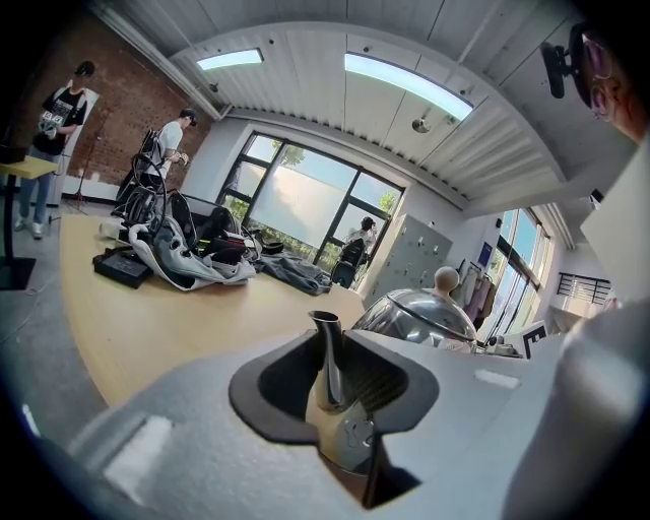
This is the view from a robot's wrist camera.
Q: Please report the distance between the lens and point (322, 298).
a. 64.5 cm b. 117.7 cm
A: a
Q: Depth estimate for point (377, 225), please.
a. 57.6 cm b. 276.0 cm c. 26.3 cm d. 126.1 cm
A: b
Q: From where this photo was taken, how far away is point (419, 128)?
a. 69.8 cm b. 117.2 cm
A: b
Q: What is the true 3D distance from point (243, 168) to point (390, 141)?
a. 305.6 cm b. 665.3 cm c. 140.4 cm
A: a
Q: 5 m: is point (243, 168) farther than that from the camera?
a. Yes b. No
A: b
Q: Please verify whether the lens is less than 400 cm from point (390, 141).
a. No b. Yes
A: b
